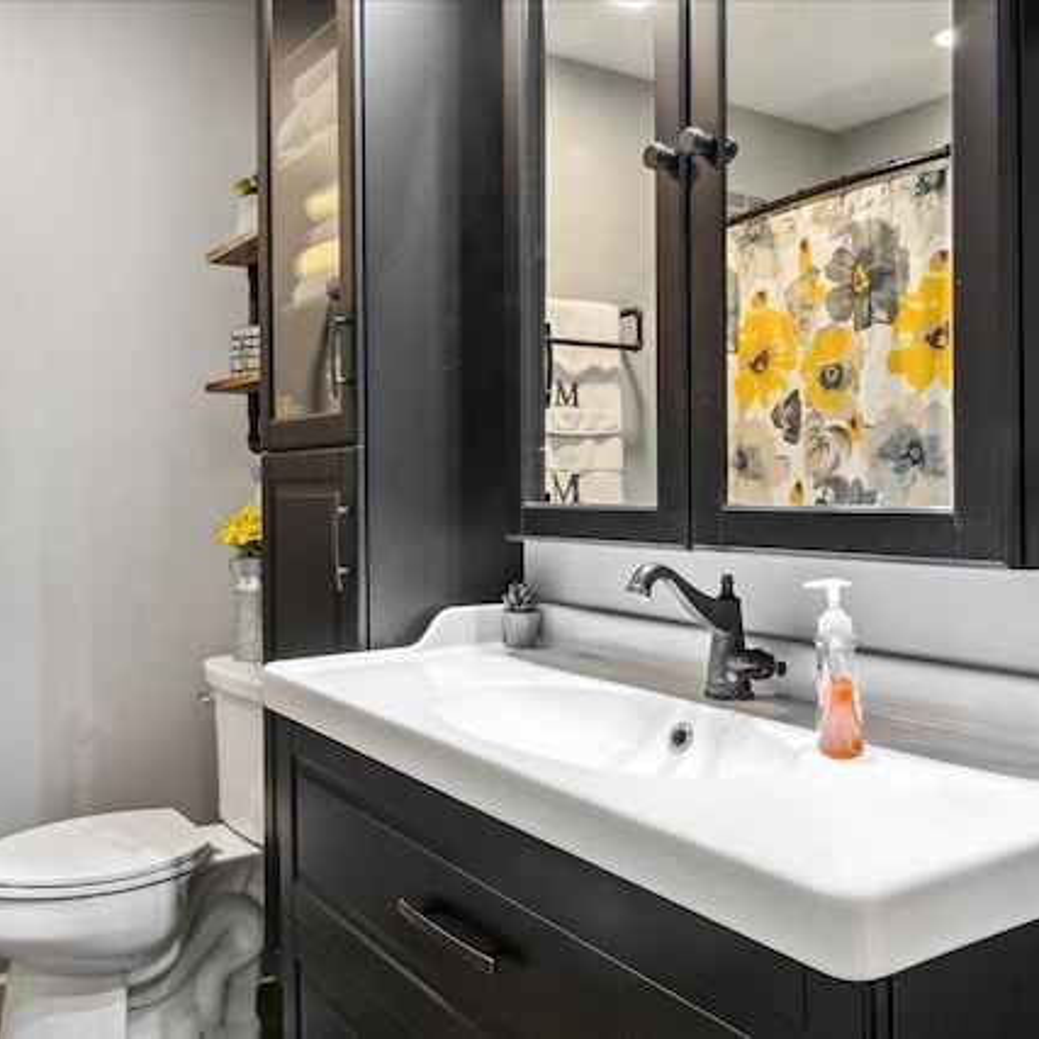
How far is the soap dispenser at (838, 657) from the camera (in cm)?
98.8
